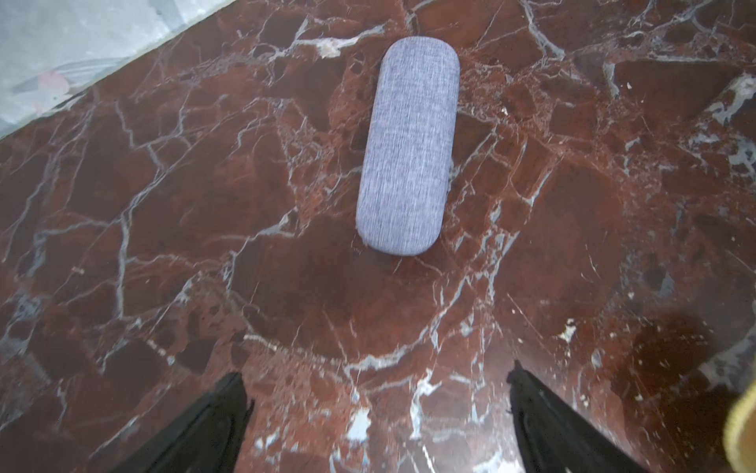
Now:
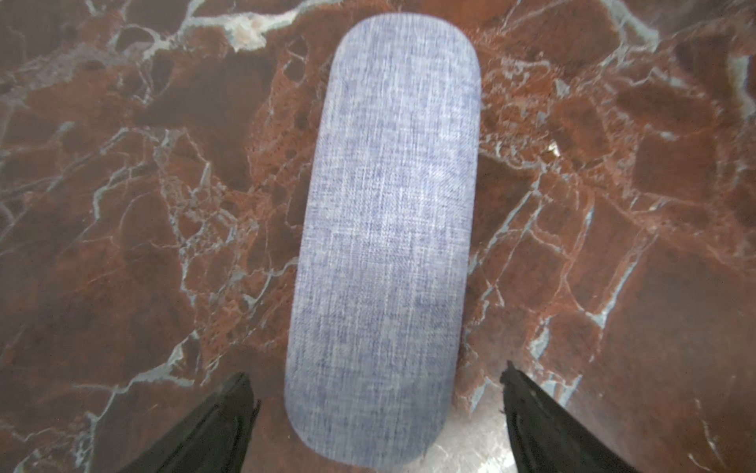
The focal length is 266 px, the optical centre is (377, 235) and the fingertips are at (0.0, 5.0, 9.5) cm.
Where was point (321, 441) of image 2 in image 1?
[376, 233]
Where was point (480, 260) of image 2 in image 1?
[462, 169]
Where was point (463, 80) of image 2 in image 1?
[450, 67]
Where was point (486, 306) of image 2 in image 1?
[465, 194]
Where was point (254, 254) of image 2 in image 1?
[331, 165]
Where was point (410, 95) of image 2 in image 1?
[423, 72]
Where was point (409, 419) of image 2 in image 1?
[421, 221]
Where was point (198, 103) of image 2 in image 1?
[300, 85]
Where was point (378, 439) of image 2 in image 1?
[405, 231]
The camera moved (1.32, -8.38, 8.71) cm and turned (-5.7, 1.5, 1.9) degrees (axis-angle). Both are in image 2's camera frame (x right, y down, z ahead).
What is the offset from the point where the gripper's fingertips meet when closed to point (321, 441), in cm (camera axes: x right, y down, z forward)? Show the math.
Same point in image 1: (376, 233)
Lens distortion: small
With the camera's turn undone = (376, 233) rotated by (5.7, -1.5, -1.9) degrees = (368, 207)
Shift in y = 207 - 441 = -234 px
Pixels from centre = 207 - 235 = -28 px
Depth = (focal length * move down - pixels from centre * move ahead) / shift = (266 * (-8.38) - (-28) * 8.71) / (-234) = (-2229.08 - (-243.88)) / (-234) = -1985.2 / (-234) = 8.5 cm
Right of the camera ≈ -1.8 cm
Down from the camera ≈ 6.2 cm
From the fingertips = (right, down, depth) - fingertips = (-1.8, 6.2, 8.5) - (0.0, 5.0, 9.5) = (-1.8, 1.2, -1.0) cm
Is that point where the fingertips would close? yes
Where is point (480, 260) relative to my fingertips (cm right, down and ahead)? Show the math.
Same point in image 1: (462, 169)
Lens distortion: small
With the camera's turn undone = (462, 169) rotated by (5.7, -1.5, -1.9) degrees = (454, 138)
Shift in y = 138 - 260 = -122 px
Pixels from centre = 138 - 235 = -97 px
Depth = (focal length * move down - pixels from centre * move ahead) / shift = (266 * (-8.38) - (-97) * 8.71) / (-122) = (-2229.08 - (-844.87)) / (-122) = -1384.21 / (-122) = 11.3 cm
Right of the camera = (x - centre x) * depth / focal length = (480 - 377) * 11.3 / 266 = 4.4 cm
Down from the camera = (y - centre y) * depth / focal length = (260 - 235) * 11.3 / 266 = 1.1 cm
From the fingertips = (right, down, depth) - fingertips = (4.4, 1.1, 11.3) - (0.0, 5.0, 9.5) = (4.4, -3.9, 1.8) cm
Is that point where the fingertips would close? no
